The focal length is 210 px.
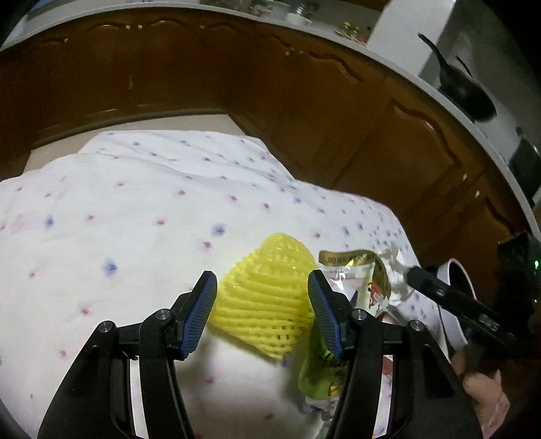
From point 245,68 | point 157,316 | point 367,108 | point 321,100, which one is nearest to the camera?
point 157,316

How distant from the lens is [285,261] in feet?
0.430

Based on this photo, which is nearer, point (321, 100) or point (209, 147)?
point (209, 147)

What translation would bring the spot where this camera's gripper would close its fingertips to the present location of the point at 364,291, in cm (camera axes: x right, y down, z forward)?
(7.8, 1.7, 0.7)

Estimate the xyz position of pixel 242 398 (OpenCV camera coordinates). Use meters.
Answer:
(-0.015, 0.134, 0.117)

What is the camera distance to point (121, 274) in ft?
0.469

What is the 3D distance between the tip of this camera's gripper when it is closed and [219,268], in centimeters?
6.2

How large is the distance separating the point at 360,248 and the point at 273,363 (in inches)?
7.18

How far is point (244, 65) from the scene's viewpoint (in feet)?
3.399

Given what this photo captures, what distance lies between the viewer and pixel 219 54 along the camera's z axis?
934 mm

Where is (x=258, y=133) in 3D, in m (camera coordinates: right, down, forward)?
(-0.015, -0.524, 1.148)

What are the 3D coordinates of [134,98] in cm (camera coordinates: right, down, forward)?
(-72.6, -71.7, 87.6)

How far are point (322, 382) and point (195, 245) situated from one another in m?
0.152

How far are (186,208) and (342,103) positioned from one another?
2.521 ft

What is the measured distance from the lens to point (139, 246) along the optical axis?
16.3cm

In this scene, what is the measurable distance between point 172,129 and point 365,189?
3.556 ft

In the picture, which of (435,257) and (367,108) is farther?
(367,108)

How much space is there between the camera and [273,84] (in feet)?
3.030

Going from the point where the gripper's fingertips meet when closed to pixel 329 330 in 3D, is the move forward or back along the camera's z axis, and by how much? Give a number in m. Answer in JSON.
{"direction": "back", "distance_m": 0.056}

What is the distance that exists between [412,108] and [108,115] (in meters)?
1.444

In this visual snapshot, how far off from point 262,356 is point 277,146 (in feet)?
3.446

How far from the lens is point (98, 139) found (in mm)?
289

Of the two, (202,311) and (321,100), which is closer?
(202,311)

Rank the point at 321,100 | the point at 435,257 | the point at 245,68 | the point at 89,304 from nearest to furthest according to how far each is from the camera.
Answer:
1. the point at 89,304
2. the point at 435,257
3. the point at 321,100
4. the point at 245,68

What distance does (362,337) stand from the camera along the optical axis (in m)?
0.061

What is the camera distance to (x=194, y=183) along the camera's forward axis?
228mm

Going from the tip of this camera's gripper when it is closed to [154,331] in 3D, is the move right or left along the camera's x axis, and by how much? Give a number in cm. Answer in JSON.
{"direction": "left", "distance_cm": 4.0}
